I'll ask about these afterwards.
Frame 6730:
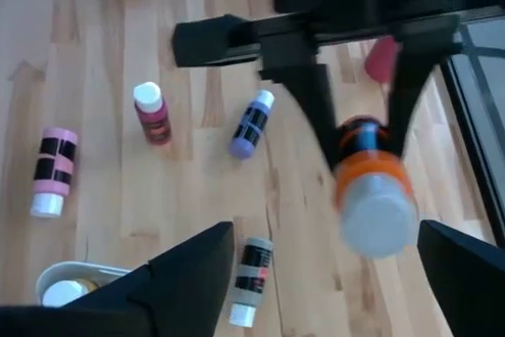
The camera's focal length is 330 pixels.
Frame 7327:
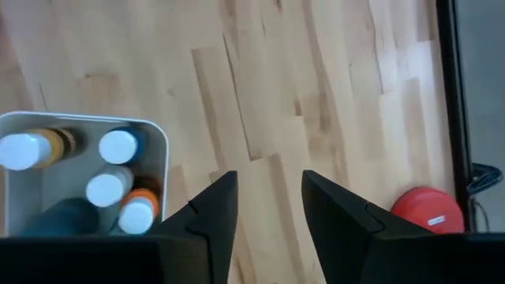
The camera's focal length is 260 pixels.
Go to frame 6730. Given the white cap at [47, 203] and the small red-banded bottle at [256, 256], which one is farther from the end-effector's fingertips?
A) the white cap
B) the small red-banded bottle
A
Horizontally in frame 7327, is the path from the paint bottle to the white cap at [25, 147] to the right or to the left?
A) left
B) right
A
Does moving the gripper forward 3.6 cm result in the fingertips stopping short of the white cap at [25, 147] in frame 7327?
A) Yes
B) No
A
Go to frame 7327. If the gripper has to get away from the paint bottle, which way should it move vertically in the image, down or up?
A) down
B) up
B
